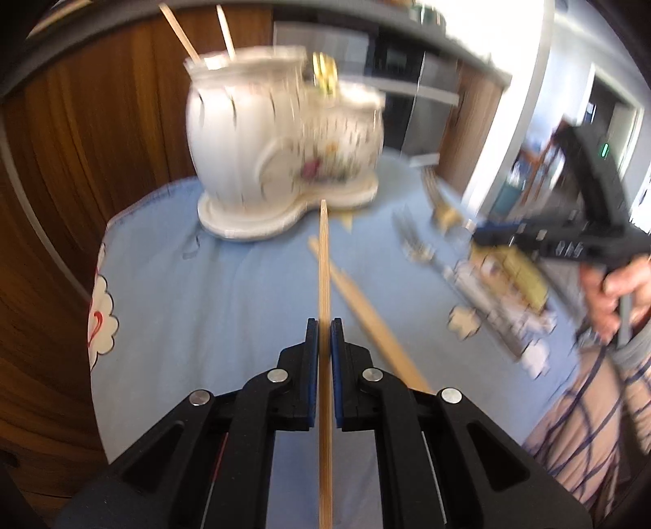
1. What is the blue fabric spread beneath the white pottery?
A tablecloth
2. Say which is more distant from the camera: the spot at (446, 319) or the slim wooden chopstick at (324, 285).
spot at (446, 319)
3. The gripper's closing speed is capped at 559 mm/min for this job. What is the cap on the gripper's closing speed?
The closing speed is capped at 559 mm/min.
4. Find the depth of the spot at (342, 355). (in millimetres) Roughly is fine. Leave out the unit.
90
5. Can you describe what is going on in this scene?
A black gripper is holding a thin wooden stick over a table covered with a blue cloth. A white ceramic holder with sticks in it stands on the table, along with some cutlery and another loose stick. On the right, a person's hand is holding a second black gripper device.
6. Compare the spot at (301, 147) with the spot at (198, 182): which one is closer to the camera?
spot at (301, 147)
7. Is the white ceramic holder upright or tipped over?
Upright
